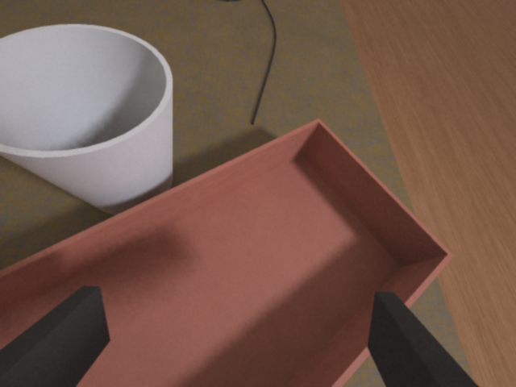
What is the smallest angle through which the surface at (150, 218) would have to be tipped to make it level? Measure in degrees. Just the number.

90

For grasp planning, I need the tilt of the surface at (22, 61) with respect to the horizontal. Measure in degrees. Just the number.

81

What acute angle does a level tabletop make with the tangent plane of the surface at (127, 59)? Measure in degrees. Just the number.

81

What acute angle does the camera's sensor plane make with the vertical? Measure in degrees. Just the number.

61

